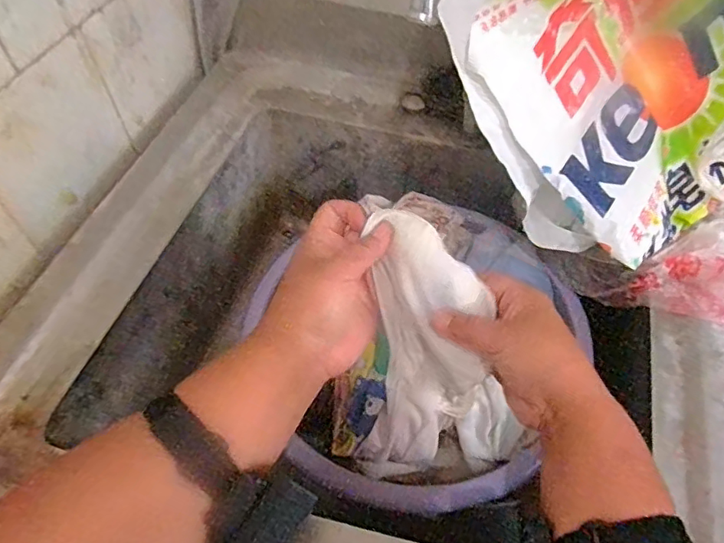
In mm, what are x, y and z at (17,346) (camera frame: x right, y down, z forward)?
(-257, 57, 461)

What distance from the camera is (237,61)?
0.684 metres

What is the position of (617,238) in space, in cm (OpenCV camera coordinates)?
(22.6, -2.9, 46.7)

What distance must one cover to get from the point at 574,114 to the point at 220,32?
421mm

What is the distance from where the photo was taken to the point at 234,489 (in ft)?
1.140

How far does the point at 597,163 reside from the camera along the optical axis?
0.479 metres

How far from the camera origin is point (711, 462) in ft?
1.261

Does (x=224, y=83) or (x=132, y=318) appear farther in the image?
(x=224, y=83)

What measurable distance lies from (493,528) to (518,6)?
397mm

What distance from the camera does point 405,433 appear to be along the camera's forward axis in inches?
18.65

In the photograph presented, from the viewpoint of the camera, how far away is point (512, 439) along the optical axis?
1.615 feet

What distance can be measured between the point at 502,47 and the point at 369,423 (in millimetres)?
335

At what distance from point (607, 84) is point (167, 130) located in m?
0.439

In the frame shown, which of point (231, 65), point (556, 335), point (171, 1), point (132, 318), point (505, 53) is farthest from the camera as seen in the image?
point (231, 65)

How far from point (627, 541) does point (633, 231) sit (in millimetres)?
271

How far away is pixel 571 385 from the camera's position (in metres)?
0.347

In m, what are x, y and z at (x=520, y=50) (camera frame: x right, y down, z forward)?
(0.137, -0.190, 0.463)

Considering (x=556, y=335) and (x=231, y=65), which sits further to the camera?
(x=231, y=65)

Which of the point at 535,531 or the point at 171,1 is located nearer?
the point at 535,531

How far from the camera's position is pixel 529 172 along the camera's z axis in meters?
0.500

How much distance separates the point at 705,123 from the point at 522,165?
179 millimetres

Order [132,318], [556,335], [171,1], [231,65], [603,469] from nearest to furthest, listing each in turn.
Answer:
[603,469] < [556,335] < [132,318] < [171,1] < [231,65]

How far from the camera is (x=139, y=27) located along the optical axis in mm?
589
